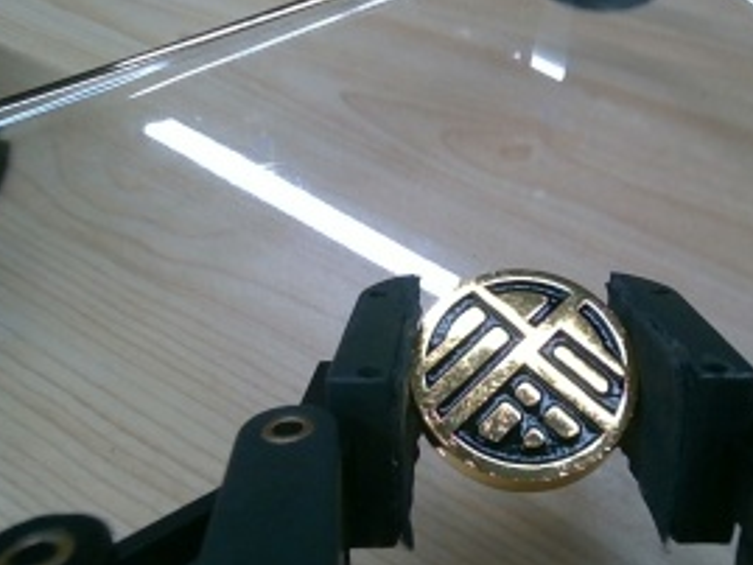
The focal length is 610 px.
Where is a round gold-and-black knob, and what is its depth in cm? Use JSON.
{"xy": [522, 376], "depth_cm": 8.5}
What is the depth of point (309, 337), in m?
0.150
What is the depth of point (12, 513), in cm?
13.1
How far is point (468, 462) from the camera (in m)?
0.079
